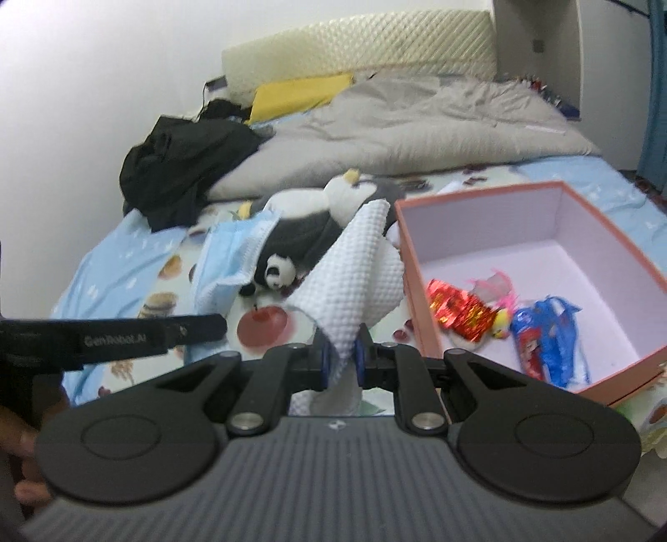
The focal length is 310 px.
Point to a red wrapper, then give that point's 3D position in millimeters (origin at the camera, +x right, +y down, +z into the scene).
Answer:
[458,312], at (153, 71, 373)

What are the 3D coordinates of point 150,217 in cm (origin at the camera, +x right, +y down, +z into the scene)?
(-56.3, -11.9, 79.6)

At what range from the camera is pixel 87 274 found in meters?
0.696

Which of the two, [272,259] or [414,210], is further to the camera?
[272,259]

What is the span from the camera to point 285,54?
1680mm

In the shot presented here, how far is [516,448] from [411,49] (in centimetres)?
207.7

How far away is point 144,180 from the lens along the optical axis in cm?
75.2

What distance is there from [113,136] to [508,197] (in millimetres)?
1886

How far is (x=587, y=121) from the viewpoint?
1308mm

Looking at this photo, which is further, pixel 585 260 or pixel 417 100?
pixel 417 100

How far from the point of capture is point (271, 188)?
0.775 m

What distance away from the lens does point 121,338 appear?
10.8cm

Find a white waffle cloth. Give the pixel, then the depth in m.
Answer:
(354, 279), 0.132 m

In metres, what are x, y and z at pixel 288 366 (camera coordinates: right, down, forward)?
(-0.015, 0.031, 0.085)

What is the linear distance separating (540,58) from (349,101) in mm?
1558

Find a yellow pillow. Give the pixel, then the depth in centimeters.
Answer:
(296, 94), 167.3 centimeters

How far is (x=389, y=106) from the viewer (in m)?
1.069

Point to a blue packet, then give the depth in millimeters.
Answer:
(542, 342), 293 millimeters

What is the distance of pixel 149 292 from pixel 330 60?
177.3 centimetres

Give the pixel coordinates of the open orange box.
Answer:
(421, 300)

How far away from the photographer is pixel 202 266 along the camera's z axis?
257 millimetres

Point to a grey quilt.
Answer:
[417,121]

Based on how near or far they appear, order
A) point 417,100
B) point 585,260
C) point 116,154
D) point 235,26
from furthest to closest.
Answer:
1. point 235,26
2. point 116,154
3. point 417,100
4. point 585,260
